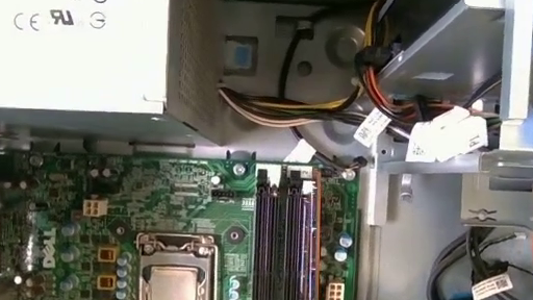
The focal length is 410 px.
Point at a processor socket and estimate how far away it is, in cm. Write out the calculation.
Location: (179, 263)
Edges: (140, 285), (215, 283)
Span in pixels = sqrt((215 - 140)**2 + (285 - 283)**2) = 75 px
Real span ~ 4.9 cm
Distance = focal length * real span / span in pixels = 410 * 4.9 / 75 = 26.8 cm
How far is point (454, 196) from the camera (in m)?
0.29
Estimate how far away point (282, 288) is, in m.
0.27
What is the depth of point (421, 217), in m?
0.29
